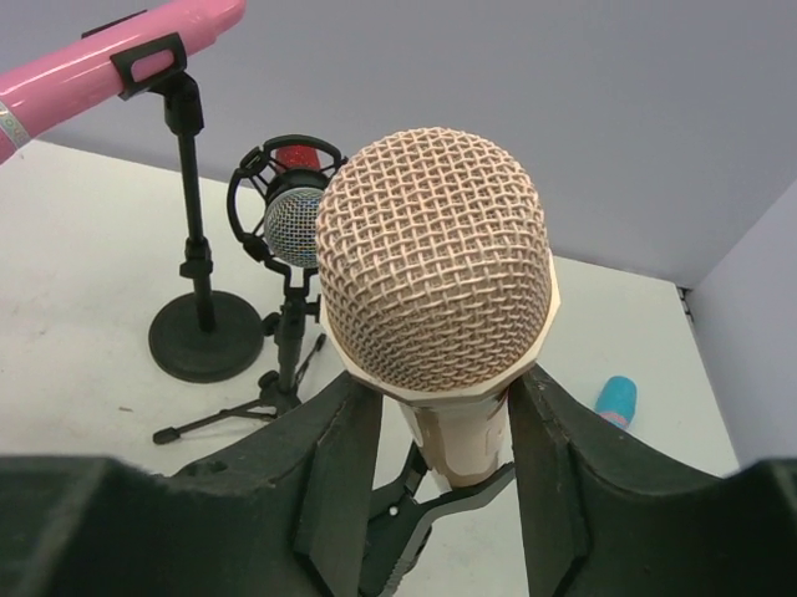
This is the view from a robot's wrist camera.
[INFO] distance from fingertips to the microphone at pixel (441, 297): 6.6cm.
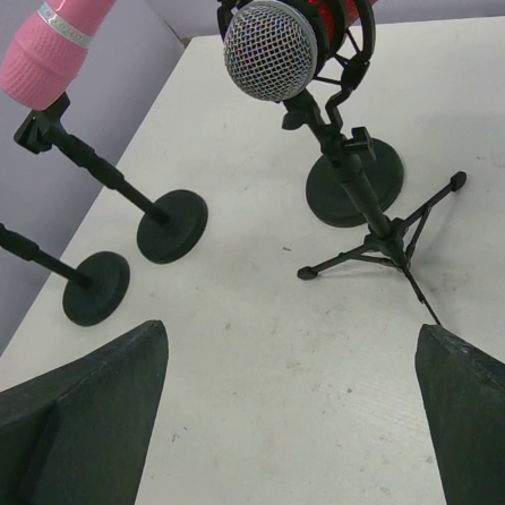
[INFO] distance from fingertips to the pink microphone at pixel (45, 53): 30.3cm.
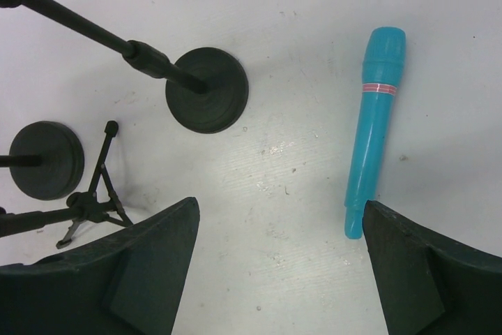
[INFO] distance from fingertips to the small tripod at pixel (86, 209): 31.1cm.
